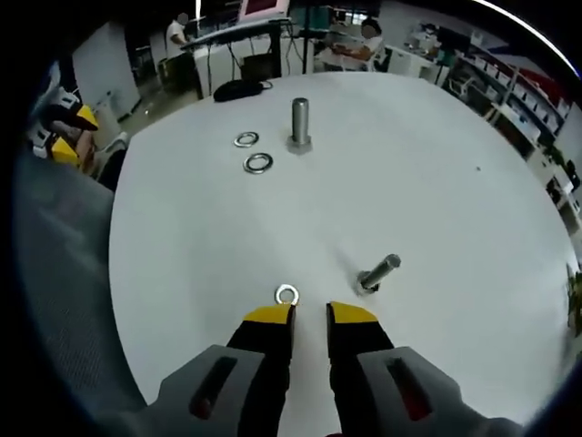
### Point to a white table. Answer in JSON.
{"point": [436, 209]}

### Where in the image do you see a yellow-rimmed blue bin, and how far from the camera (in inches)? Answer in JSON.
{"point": null, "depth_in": null}

